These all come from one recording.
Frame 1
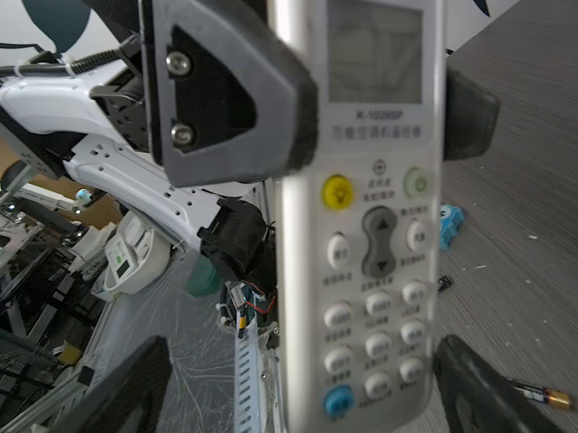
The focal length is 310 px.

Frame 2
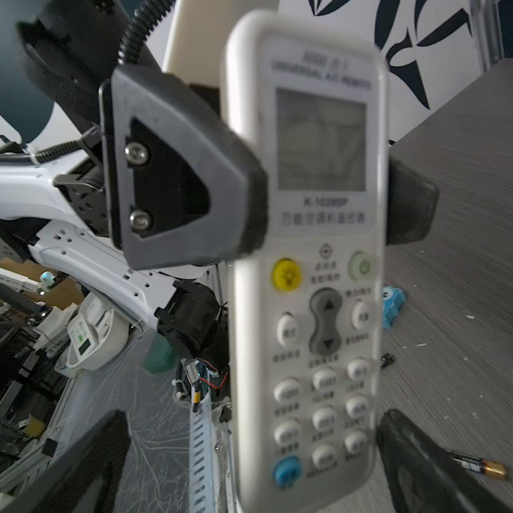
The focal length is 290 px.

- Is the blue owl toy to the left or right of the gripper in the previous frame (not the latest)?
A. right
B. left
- A
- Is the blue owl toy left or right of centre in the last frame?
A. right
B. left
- A
